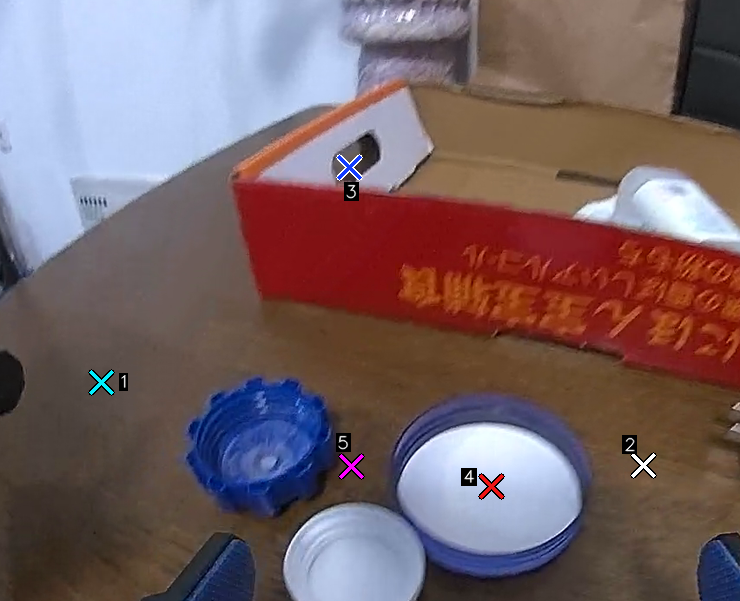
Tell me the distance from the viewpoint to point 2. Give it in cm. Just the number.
17.4
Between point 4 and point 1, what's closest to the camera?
point 4
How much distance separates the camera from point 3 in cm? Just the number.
33.6
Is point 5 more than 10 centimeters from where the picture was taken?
Yes.
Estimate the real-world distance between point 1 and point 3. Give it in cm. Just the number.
19.5
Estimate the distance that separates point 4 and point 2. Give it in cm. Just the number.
6.1
